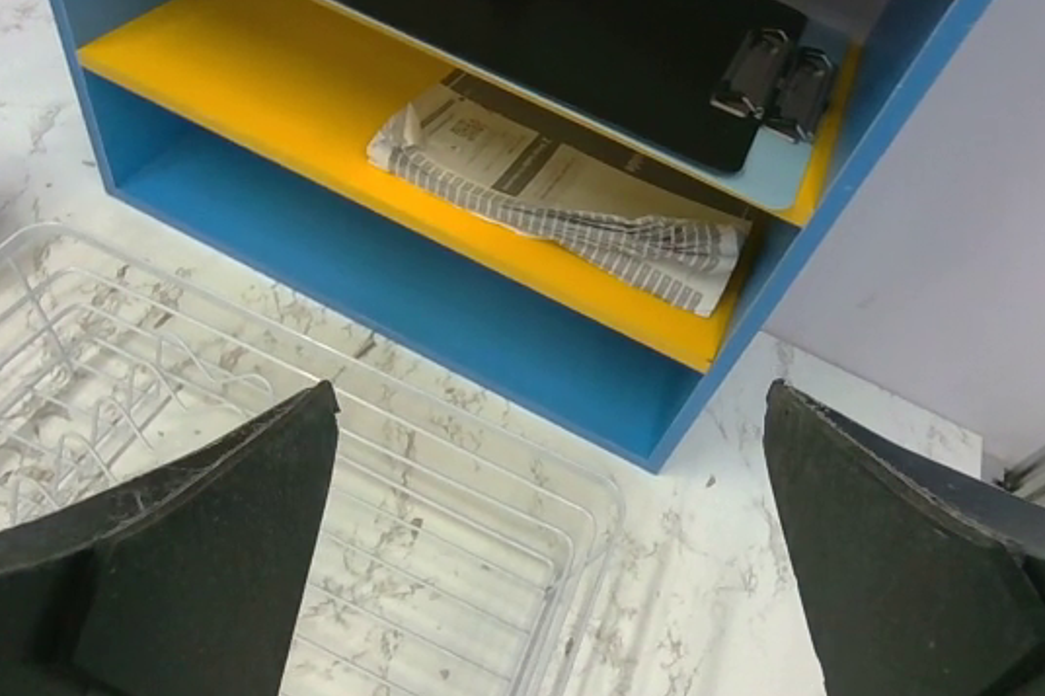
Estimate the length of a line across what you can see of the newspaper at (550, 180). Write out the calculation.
Real size: about 24.8 cm
Endpoints: (399, 111), (734, 265)
Size in the image = sqrt((734 - 399)^2 + (265 - 111)^2) = 369 px
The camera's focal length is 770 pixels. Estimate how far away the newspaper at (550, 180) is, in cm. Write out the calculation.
Depth = focal length * real size / size in the image = 770 * 24.8 / 369 = 51.8 cm
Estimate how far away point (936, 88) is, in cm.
50.7
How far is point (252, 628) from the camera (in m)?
0.110
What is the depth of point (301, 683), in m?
0.441
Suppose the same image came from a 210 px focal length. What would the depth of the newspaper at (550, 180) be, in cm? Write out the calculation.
Depth = focal length * real size / size in the image = 210 * 24.8 / 369 = 14.1 cm
